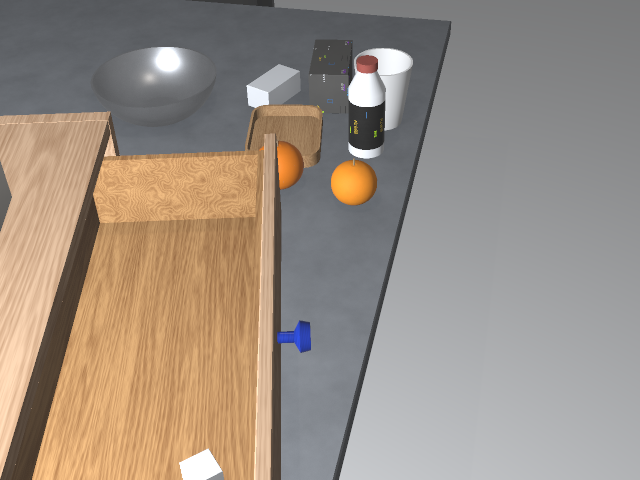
- What's the camera depth reading for the tray seen at column 288, row 128 in cm? Use a full sentence.
- Along the camera's viewing axis, the tray seen at column 288, row 128 is 132cm out.
- What's the camera depth reading for the bottle seen at column 366, row 110 in cm? Use a full sentence.
- Along the camera's viewing axis, the bottle seen at column 366, row 110 is 120cm out.
- What's the camera depth reading for the surface at column 395, row 19 in cm? Use a full sentence.
- Along the camera's viewing axis, the surface at column 395, row 19 is 161cm out.
